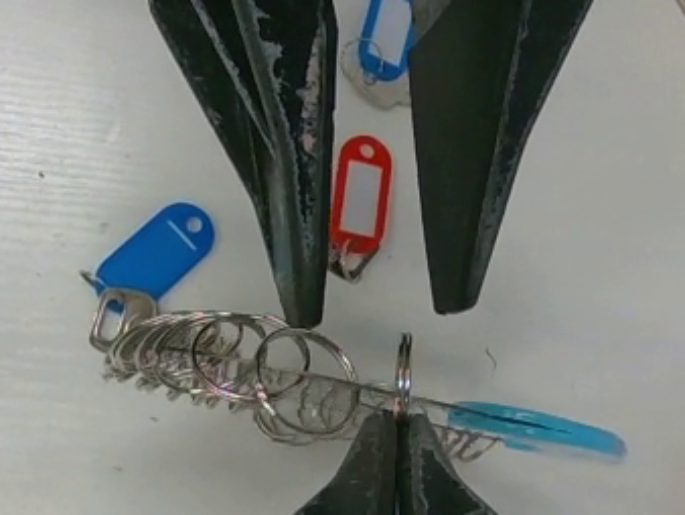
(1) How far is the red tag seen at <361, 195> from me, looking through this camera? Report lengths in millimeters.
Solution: The camera is separated from the red tag seen at <361, 195> by 311 millimeters.
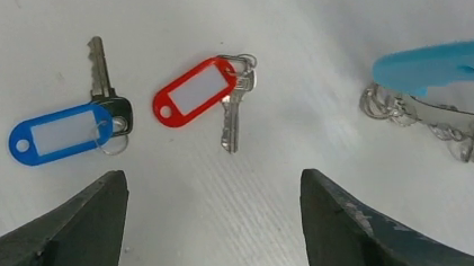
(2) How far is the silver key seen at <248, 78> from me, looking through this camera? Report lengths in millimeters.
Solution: The camera is separated from the silver key seen at <248, 78> by 240 millimeters.
